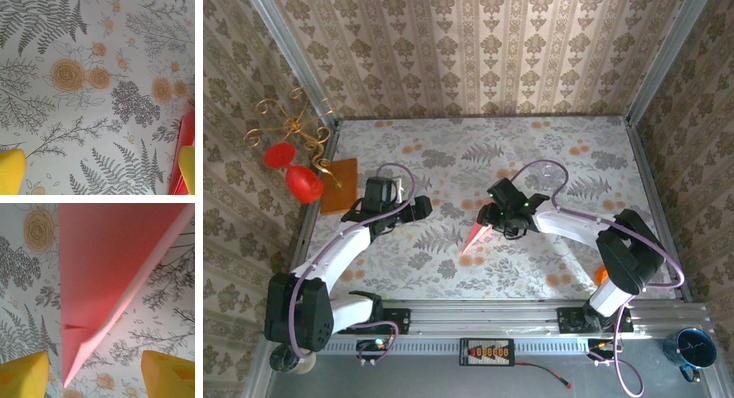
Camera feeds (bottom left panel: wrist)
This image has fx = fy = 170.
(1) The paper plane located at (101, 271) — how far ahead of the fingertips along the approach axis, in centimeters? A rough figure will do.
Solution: 7cm
